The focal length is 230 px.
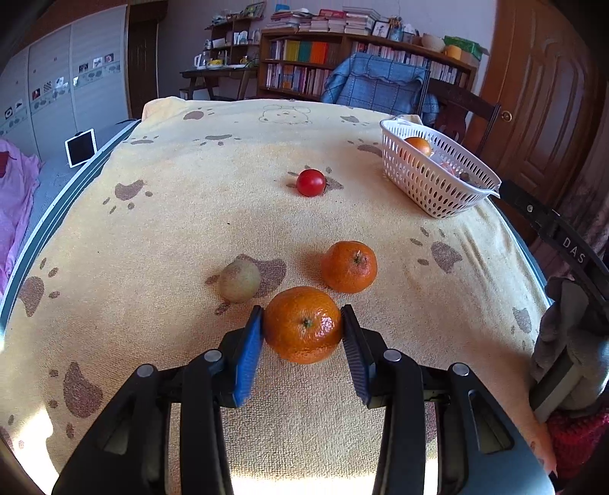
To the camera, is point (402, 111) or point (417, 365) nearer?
point (417, 365)

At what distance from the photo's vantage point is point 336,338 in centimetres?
10.6

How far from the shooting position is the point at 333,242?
0.676ft

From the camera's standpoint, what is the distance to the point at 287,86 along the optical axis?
1555mm

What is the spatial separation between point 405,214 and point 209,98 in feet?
10.455

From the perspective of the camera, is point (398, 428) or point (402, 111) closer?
point (398, 428)

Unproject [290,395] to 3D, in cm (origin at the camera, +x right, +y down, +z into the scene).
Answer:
(-0.7, 8.4, 11.7)

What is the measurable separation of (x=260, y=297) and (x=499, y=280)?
0.881 feet

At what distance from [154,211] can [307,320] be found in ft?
0.644

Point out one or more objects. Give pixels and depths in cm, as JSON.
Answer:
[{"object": "small red tomato", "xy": [311, 183], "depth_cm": 23.2}, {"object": "yellow paw-print towel", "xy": [183, 229], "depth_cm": 19.2}, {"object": "round orange tangerine", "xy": [303, 324], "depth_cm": 10.2}, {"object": "small pale green-brown fruit", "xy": [240, 280], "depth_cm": 14.3}]

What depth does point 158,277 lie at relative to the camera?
15.7 centimetres

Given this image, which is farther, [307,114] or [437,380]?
[307,114]

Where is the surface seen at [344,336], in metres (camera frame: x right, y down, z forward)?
(0.021, 0.042, 0.109)

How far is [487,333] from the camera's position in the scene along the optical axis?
0.515 feet

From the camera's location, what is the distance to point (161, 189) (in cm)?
22.4

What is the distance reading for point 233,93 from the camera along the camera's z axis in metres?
2.237

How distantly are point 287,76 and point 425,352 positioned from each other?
6.611 feet

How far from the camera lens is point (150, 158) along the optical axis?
26.0 centimetres
